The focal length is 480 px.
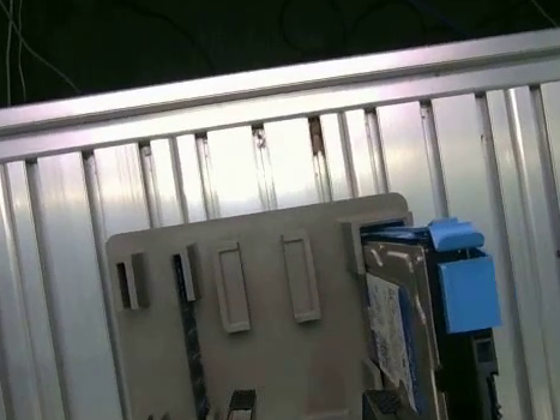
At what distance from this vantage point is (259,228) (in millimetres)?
322

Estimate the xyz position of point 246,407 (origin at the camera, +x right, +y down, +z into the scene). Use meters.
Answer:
(-0.010, 0.058, 0.137)

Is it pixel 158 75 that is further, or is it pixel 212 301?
pixel 158 75

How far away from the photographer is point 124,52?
117.9 centimetres

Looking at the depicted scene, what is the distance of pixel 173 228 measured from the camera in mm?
322

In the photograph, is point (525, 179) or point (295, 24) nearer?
point (525, 179)

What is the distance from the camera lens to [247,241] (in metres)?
0.321

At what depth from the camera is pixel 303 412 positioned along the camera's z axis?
0.317 meters

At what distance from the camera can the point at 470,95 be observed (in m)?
0.337

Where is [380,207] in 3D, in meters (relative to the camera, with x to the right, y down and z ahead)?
(0.069, -0.002, 0.326)

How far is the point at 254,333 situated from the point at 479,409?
0.561ft

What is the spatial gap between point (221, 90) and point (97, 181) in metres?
0.106

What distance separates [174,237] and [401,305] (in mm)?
166

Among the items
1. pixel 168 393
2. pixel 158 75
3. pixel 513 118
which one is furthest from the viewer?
pixel 158 75

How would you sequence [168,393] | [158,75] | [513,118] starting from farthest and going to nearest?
[158,75] → [513,118] → [168,393]

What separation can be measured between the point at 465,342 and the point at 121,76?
1.165m

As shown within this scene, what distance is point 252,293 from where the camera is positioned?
319 mm

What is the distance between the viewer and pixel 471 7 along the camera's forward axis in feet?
3.920

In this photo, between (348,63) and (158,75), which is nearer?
(348,63)

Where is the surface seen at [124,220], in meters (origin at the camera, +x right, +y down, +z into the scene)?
(-0.108, 0.007, 0.330)

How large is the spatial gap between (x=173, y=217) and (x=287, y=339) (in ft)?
0.373

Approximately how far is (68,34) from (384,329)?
3.911ft

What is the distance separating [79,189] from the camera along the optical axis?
1.083ft
